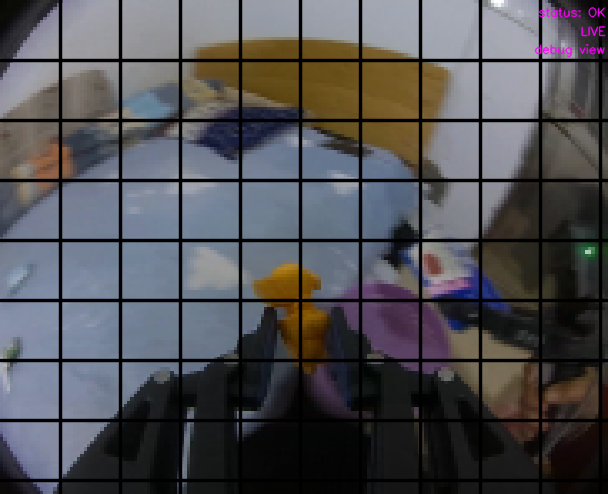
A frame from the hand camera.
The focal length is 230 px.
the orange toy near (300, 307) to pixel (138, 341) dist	25 cm
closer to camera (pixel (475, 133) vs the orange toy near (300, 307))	the orange toy near (300, 307)
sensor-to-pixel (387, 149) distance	75 cm
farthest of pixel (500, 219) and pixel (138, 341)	pixel (500, 219)
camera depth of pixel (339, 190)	52 cm
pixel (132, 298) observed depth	27 cm
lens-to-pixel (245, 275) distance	33 cm
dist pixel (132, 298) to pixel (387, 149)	85 cm
